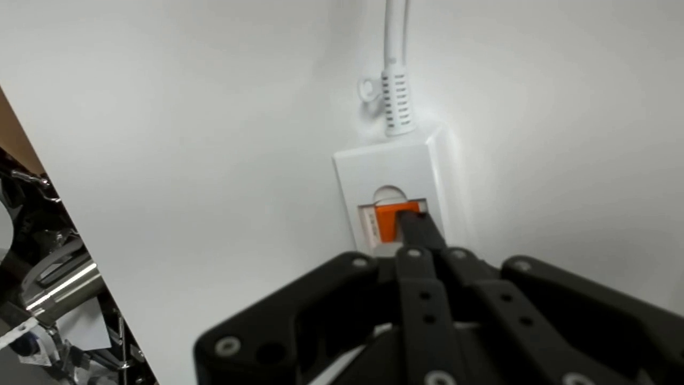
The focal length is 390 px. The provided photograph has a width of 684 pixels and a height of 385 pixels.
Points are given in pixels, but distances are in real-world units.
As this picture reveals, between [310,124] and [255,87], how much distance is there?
0.040 metres

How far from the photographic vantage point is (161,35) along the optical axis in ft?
0.791

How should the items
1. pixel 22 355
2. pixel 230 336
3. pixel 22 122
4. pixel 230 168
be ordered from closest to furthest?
pixel 230 336, pixel 230 168, pixel 22 122, pixel 22 355

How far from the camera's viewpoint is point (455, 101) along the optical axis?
18.9 cm

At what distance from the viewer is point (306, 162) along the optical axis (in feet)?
0.756

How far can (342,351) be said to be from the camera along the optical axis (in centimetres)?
11.5

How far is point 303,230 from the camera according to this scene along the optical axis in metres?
0.247

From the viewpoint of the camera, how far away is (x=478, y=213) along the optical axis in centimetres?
20.2

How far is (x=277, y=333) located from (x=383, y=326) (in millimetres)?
48

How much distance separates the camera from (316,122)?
0.722 ft

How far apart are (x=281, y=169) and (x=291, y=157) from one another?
0.011m

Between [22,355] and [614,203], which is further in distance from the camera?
[22,355]

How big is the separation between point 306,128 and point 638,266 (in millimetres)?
178

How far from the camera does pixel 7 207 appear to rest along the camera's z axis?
0.714 metres

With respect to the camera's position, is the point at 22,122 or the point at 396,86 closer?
the point at 396,86

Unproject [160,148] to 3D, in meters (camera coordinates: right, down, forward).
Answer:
(-0.127, -0.032, 0.271)

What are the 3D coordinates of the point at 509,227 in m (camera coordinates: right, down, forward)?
(0.084, 0.017, 0.198)
